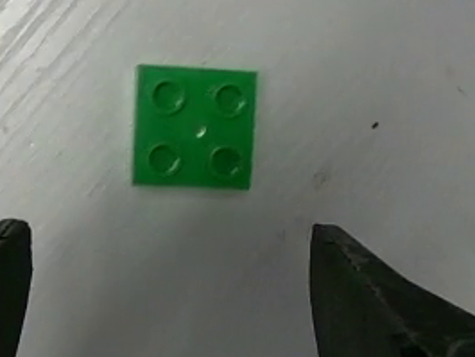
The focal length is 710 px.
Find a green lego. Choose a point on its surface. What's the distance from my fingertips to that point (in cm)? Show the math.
Where the fingertips would meet: pixel (167, 237), depth ≈ 14.9 cm
Green lego: pixel (192, 113), depth ≈ 18.3 cm
Ahead = object depth - fingertip depth = 18.3 - 14.9 = 3.4 cm
Right of the fingertips ≈ 0.5 cm
Down from the fingertips ≈ -2.8 cm
Straight-line distance = √(ahead² + right² + down²) = √(3.4² + 0.5² + (-2.8)²) = 4.4 cm
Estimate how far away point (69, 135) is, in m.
0.199
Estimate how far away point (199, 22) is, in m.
0.200
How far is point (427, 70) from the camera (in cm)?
20.8
